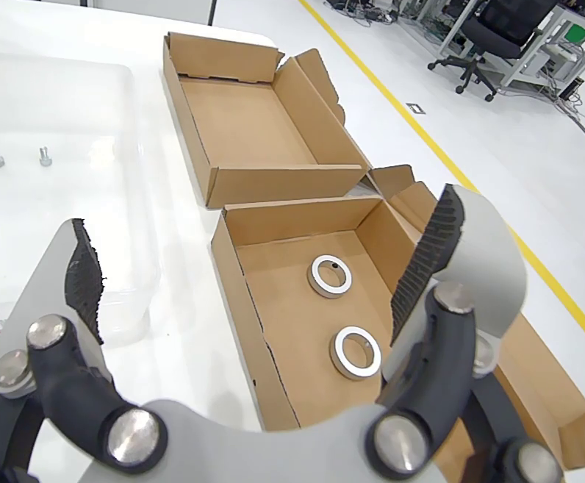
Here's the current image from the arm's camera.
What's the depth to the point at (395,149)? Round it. About 7 ft.
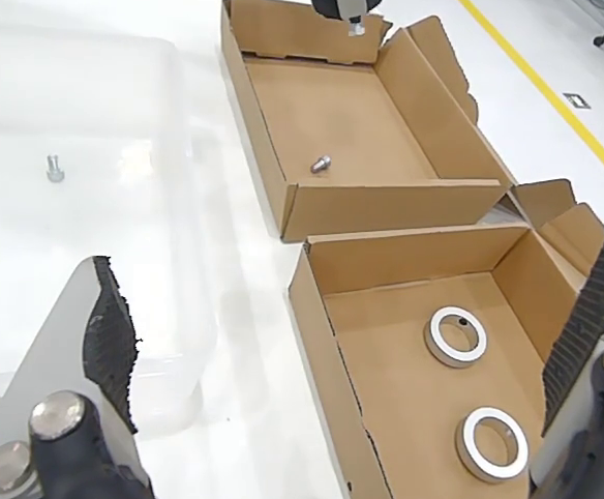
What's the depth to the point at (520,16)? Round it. About 10 ft.
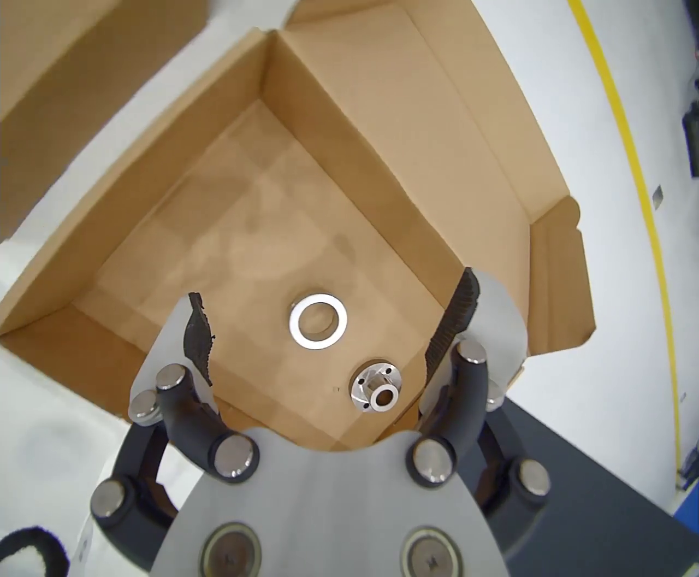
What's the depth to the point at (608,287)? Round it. About 5 ft.
